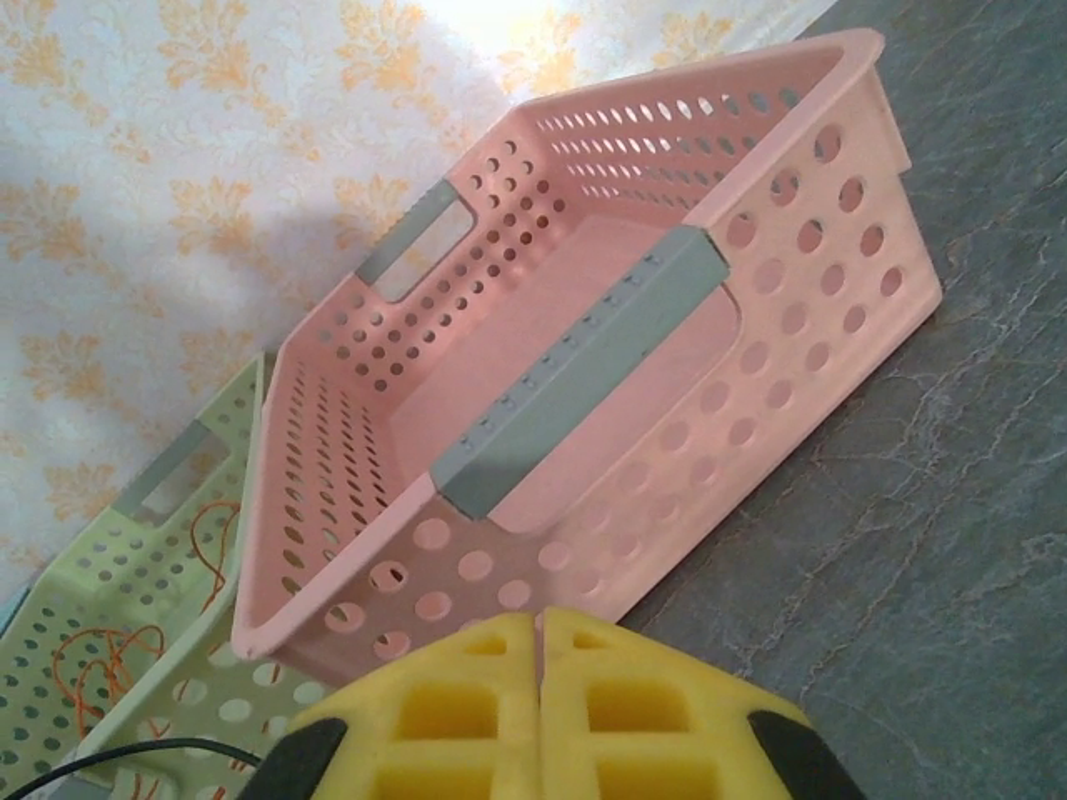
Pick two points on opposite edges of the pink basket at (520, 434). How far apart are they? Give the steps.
Real span ~ 18.6 cm
Edge pixels: (272, 654), (876, 58)
Span in pixels = sqrt((876 - 272)**2 + (654 - 58)**2) = 849 px
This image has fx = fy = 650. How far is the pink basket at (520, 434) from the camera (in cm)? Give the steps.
Distance = focal length * real span / span in pixels = 650 * 18.6 / 849 = 14.2 cm
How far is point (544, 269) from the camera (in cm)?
40.8
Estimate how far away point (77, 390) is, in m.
0.424
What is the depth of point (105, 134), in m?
0.364
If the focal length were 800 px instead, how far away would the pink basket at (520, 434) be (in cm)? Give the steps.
Distance = focal length * real span / span in pixels = 800 * 18.6 / 849 = 17.5 cm
